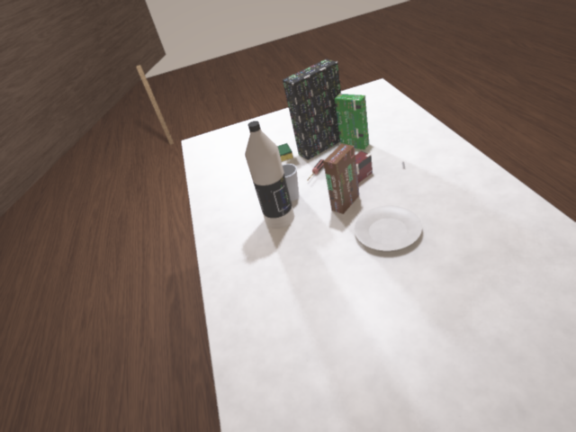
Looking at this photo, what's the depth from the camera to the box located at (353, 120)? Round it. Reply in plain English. Looking through the camera, the box located at (353, 120) is about 53 inches away.
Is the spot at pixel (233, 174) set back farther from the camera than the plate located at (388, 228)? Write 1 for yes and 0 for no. 1
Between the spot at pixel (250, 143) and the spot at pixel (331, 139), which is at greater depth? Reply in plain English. Comparing how far the spot at pixel (250, 143) and the spot at pixel (331, 139) are from the camera, the farther is the spot at pixel (331, 139).
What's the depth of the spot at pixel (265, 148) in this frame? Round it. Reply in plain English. The range from the camera to the spot at pixel (265, 148) is 40 inches.
